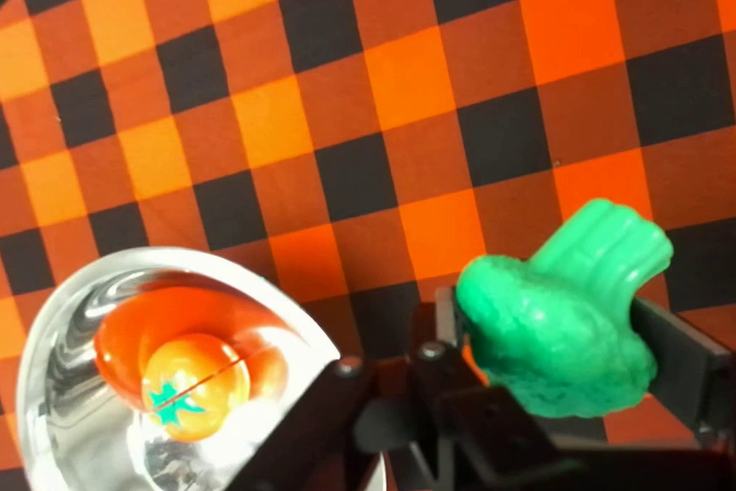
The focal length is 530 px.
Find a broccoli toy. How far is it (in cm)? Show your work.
Position in the image: (555, 333)
Opposite edges: (544, 244), (625, 407)
Size in the image = √((625 - 544)² + (407 - 244)²) = 182 px
Real size ≈ 4.8 cm
Depth = focal length × real size / size in the image = 530 × 4.8 / 182 = 14.0 cm
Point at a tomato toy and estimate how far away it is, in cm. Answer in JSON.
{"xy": [195, 390], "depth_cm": 28.2}
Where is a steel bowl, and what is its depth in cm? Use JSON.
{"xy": [40, 405], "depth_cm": 27.2}
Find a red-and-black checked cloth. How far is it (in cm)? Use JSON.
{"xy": [282, 137], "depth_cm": 28.9}
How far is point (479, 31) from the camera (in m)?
0.254
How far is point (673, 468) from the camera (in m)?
0.093
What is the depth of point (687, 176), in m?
0.242
